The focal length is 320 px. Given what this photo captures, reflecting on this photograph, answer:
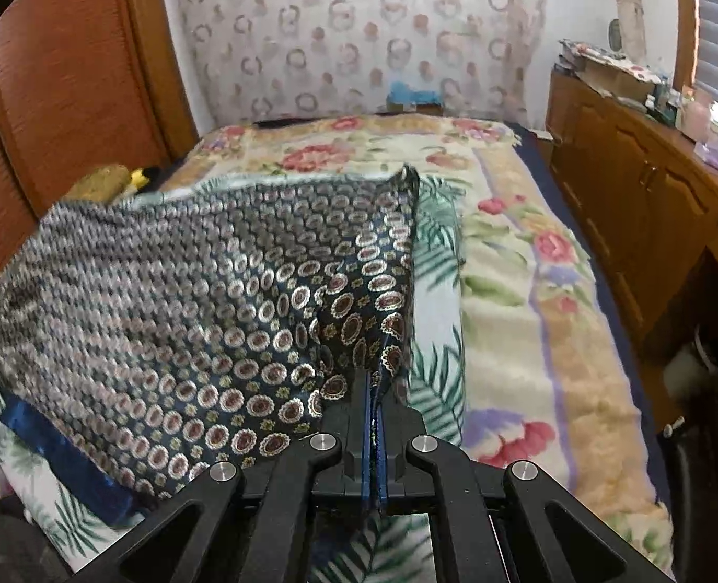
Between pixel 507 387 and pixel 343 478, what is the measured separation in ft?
1.452

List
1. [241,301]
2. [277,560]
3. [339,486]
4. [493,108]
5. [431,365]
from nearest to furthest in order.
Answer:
[277,560], [339,486], [431,365], [241,301], [493,108]

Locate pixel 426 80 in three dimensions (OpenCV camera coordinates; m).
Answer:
(0.403, -1.302, 1.647)

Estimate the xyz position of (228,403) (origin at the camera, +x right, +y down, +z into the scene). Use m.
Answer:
(-0.082, 0.070, 0.182)

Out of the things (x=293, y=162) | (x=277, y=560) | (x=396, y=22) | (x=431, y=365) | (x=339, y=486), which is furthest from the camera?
(x=396, y=22)

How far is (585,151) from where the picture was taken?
1232 mm

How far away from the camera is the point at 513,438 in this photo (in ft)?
1.254

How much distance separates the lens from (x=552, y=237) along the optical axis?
0.663 meters

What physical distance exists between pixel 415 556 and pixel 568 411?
1.308 feet

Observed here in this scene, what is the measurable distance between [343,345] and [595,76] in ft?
5.789

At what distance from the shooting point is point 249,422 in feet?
0.565

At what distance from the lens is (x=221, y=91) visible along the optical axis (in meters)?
1.830

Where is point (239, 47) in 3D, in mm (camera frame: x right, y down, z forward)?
(-812, -1622, 1574)

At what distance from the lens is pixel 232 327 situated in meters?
0.225

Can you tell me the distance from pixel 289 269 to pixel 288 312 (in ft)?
0.127

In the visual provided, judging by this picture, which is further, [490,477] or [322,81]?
[322,81]

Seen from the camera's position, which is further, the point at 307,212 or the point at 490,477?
the point at 307,212

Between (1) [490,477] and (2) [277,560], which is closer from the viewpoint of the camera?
(2) [277,560]

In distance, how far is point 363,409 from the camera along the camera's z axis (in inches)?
3.80

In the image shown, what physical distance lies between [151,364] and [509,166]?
1074 millimetres

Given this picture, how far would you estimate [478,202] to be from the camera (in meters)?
0.781

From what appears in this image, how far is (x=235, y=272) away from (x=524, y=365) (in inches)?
17.20

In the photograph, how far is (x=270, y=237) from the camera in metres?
0.278
